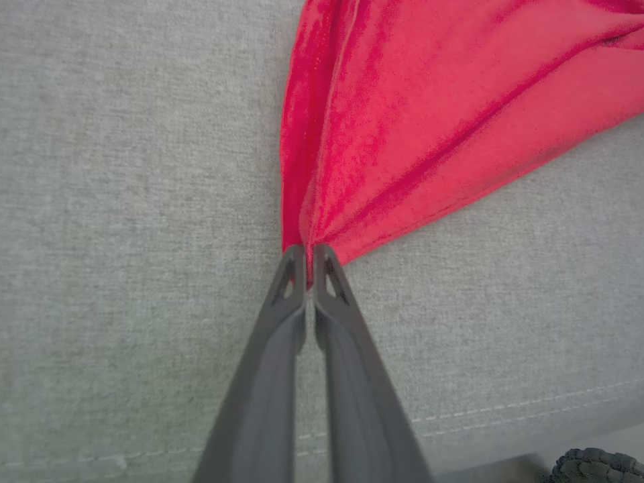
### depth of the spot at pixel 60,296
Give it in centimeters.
approximately 9.8cm

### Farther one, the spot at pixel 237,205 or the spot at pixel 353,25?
the spot at pixel 353,25

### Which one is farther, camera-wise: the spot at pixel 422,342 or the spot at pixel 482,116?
the spot at pixel 482,116

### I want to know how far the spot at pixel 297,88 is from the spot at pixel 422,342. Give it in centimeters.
approximately 11.4cm

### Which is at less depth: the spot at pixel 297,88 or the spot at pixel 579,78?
the spot at pixel 297,88

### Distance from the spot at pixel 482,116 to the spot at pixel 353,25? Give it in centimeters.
approximately 7.6cm

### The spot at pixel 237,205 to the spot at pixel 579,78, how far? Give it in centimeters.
approximately 20.5cm

